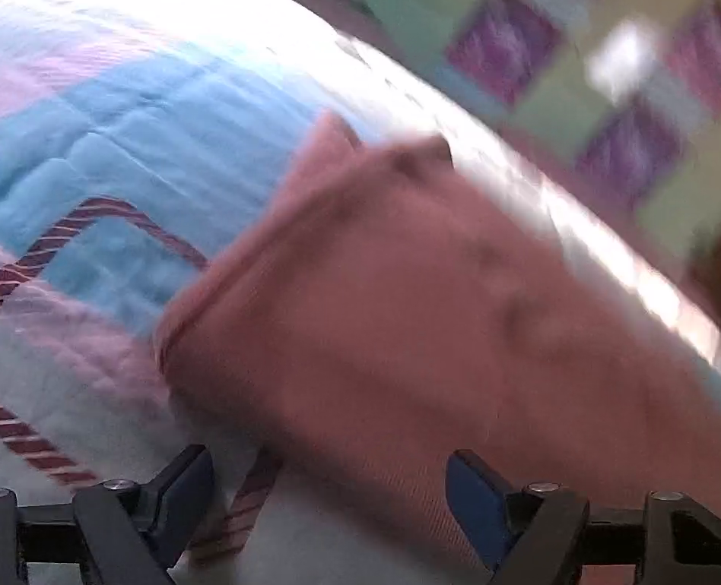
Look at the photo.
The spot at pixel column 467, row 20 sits two hundred twenty centimetres from the camera.
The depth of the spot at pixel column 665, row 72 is two hundred thirteen centimetres.
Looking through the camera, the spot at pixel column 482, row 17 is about two hundred eighteen centimetres away.
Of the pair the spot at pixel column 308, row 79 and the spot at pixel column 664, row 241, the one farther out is the spot at pixel column 664, row 241.
